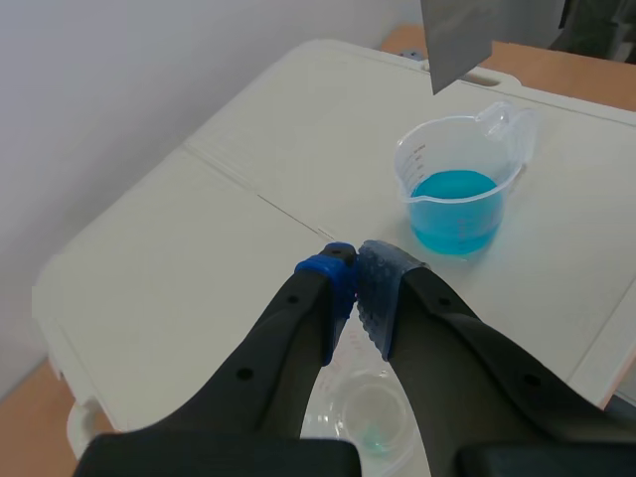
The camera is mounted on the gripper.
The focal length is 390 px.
Report the depth value at the surface at [185, 183]. (Unit: cm)
49.3 centimetres
I want to know how far the surface at [173, 175] is from the camera. (Unit: cm)
50.9 centimetres
what is distance of the surface at [51, 148] to the camera
(Unit: cm)
55.4 centimetres
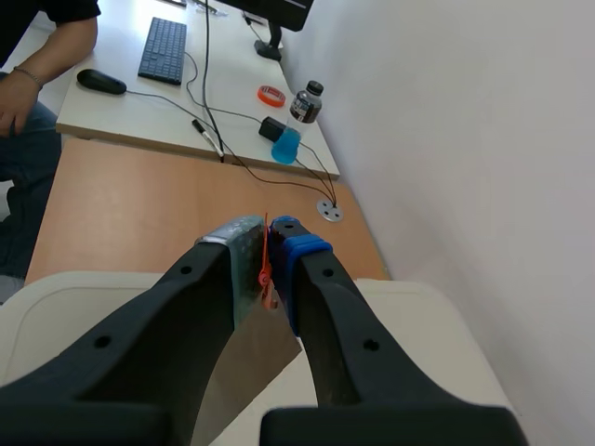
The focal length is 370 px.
Report the depth value at the surface at [83, 175]. (Unit: cm)
67.6 centimetres
I want to know how far the surface at [313, 249] is from the camera. (Unit: cm)
10.1 centimetres
what is distance of the surface at [514, 132] to the camera
(Unit: cm)
60.7 centimetres
